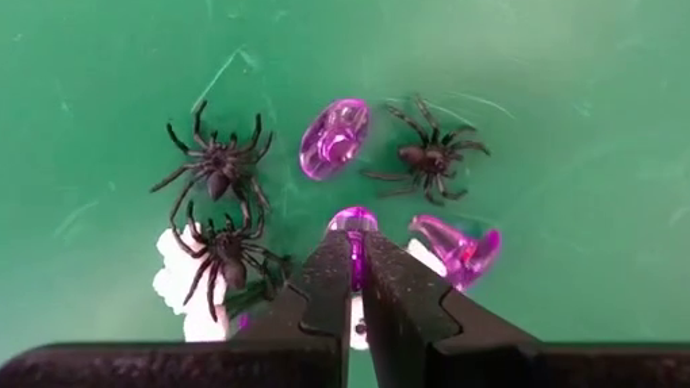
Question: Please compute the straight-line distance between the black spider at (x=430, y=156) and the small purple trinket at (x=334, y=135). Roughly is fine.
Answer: 0.03 meters

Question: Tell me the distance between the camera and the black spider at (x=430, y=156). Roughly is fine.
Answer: 0.12 meters

